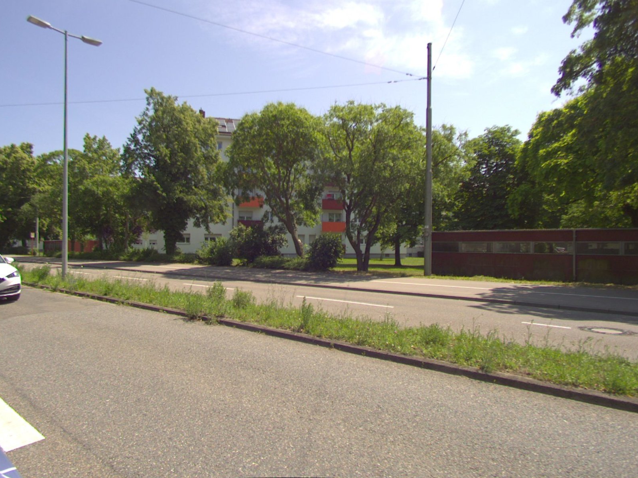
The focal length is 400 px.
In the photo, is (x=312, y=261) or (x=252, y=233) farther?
(x=252, y=233)

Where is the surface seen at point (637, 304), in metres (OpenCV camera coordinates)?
(7.25, 1.46, 9.65)

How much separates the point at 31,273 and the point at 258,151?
1616 centimetres

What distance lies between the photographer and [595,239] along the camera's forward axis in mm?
17094

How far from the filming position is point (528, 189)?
88.2 feet

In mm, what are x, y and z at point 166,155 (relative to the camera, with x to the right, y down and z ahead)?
(-11769, -6234, 29944)

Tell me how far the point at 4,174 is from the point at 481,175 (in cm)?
6556

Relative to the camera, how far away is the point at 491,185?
93.1 feet

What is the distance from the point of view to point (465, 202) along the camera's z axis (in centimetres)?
3095

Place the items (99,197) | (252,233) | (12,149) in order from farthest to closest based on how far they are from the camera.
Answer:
(12,149) > (99,197) > (252,233)

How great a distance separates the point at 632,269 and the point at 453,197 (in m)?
18.7

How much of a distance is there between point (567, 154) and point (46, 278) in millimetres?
24214

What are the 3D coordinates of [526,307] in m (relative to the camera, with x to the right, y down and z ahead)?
(4.47, 1.44, 8.97)

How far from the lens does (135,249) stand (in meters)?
34.5

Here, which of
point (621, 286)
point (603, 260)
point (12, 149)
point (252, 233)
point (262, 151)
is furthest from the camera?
point (12, 149)

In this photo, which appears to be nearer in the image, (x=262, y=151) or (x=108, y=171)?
(x=262, y=151)

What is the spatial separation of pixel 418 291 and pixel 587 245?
33.0 feet

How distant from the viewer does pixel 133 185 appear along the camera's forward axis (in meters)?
30.6

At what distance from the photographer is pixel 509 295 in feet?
36.5

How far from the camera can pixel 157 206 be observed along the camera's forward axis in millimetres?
31051

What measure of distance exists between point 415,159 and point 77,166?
4171 centimetres

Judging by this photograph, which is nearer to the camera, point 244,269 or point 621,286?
point 621,286

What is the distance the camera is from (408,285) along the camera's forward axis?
514 inches
